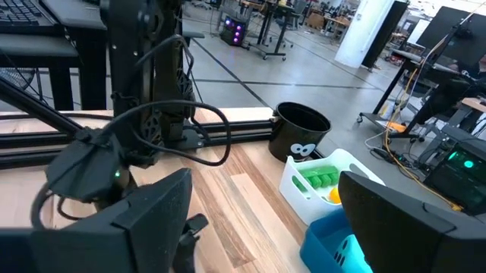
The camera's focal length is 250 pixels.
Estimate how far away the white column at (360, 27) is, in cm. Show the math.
Real size ≈ 57.0 cm
Edge pixels: (351, 23), (375, 35)
Size in pixels = √((375 − 351)² + (35 − 23)²) = 27 px
Depth = focal length × real size / size in pixels = 250 × 57.0 / 27 = 527.8 cm
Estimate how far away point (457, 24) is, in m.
2.467
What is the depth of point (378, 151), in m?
2.838
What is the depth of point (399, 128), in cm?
319.8
